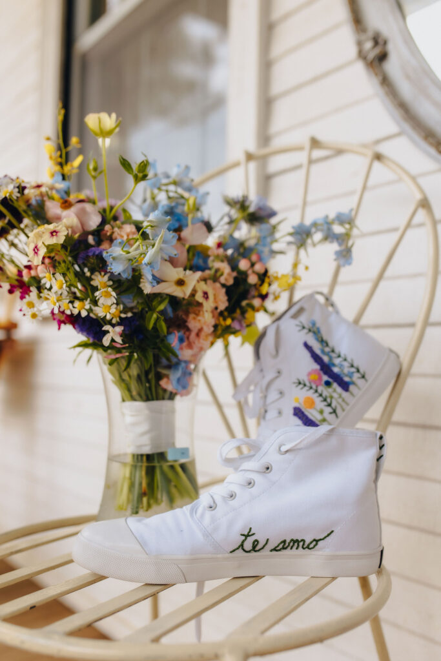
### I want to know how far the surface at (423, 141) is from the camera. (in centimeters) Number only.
100.3

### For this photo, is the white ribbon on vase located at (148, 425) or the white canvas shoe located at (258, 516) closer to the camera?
white canvas shoe

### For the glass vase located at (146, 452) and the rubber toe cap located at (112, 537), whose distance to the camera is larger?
glass vase

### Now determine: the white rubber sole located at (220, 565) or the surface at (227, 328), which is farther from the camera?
surface at (227, 328)

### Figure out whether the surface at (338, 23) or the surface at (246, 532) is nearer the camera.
surface at (246, 532)

